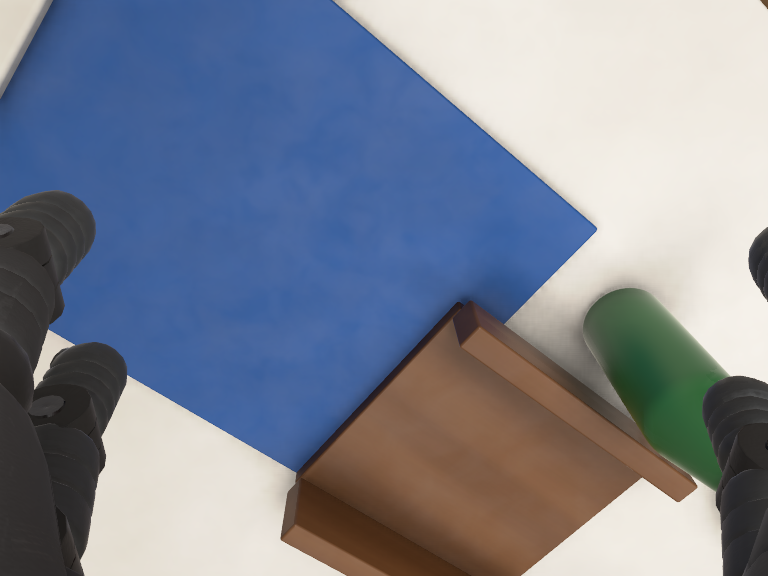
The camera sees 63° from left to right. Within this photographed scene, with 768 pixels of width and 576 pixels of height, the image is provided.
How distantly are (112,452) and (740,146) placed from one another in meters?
0.514

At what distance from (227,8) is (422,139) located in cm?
13.8

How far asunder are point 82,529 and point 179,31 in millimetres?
332

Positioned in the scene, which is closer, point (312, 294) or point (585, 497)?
point (312, 294)

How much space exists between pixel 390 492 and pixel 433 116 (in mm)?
297

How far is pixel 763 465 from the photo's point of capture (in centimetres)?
11.2

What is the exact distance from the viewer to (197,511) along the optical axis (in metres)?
0.534

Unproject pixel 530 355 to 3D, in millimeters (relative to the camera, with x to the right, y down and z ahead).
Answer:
(99, 46, 426)

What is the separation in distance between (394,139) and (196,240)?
0.489 ft

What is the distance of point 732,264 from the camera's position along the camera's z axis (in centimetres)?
44.8

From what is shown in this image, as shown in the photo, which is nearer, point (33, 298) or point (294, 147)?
point (33, 298)

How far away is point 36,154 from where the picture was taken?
1.299 feet

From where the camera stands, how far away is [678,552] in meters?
0.570

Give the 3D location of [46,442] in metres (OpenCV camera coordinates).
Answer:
(-0.061, 0.028, 0.113)

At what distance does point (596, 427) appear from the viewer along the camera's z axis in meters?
0.434

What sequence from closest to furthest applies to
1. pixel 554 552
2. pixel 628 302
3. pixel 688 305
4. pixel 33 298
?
pixel 33 298
pixel 628 302
pixel 688 305
pixel 554 552

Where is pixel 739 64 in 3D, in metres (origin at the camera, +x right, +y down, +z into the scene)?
(0.221, -0.139, 0.389)

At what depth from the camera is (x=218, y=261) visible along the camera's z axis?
1.411 feet

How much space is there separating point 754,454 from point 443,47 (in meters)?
0.321

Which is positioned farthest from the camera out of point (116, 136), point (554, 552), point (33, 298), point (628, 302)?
point (554, 552)

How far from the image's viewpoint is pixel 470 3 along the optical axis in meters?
0.371

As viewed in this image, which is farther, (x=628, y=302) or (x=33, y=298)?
(x=628, y=302)

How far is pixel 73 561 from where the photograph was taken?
9.8 cm
